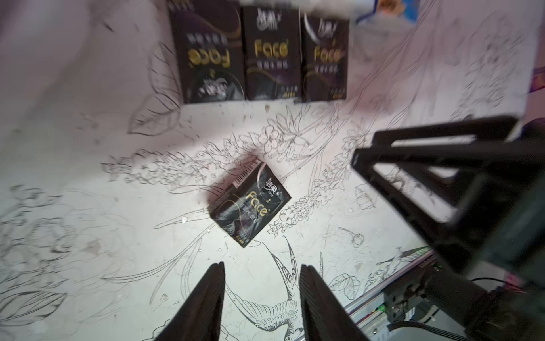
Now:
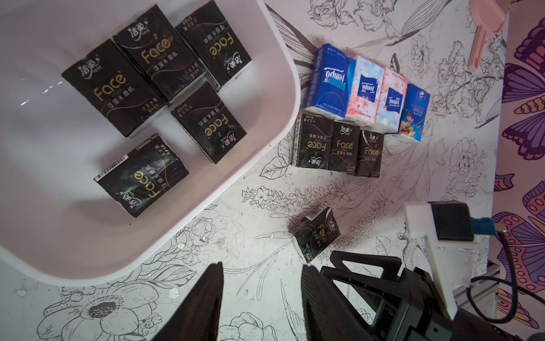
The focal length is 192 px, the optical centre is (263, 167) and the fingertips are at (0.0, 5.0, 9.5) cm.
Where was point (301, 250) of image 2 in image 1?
[228, 233]
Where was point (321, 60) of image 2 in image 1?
out of view
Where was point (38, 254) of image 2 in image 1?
out of view
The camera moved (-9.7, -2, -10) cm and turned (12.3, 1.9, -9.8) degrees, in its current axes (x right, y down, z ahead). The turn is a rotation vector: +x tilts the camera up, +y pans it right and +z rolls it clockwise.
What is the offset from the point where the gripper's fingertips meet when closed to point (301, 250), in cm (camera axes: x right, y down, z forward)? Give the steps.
Match in image 1: (228, 233)
Lens distortion: small
With the camera's turn undone = (228, 233) rotated by (-12.3, -1.9, 9.8) degrees = (202, 275)
Shift in x = 202 - 301 = -99 px
Pixels from centre = 202 - 263 = -61 px
Depth = (focal length * move right - pixels from centre * move ahead) / shift = (192 * (-9.7) - (-61) * (-10)) / (-99) = (-1862.4 - 610) / (-99) = -2472.4 / (-99) = 25.0 cm
Right of the camera ~ 4.9 cm
Down from the camera ~ 10.1 cm
Offset = (right, down, depth) - fingertips = (4.9, 10.1, 25.0) - (0.0, 5.0, 9.5) = (4.9, 5.1, 15.5) cm
Between the fingers? no
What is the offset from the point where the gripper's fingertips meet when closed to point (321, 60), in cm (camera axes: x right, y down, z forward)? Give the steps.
Match in image 1: out of view, so can't triangulate
Estimated depth ~ 23.0 cm
Right of the camera ~ 7.0 cm
Down from the camera ~ -12.1 cm
Offset = (right, down, depth) - fingertips = (7.0, -12.1, 23.0) - (0.0, 5.0, 9.5) = (7.0, -17.1, 13.5) cm
Between the fingers? no
